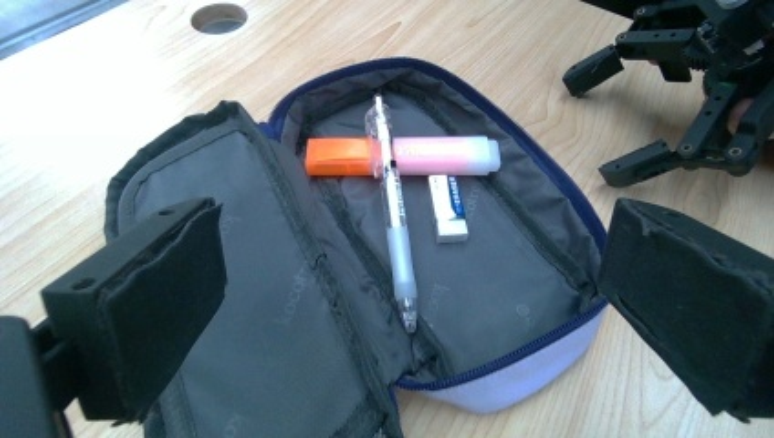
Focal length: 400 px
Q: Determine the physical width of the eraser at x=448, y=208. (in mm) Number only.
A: 17
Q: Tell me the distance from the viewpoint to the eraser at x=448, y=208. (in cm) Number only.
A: 23.4
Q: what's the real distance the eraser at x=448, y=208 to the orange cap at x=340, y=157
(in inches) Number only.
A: 2.9
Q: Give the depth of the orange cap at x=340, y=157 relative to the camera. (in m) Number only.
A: 0.243
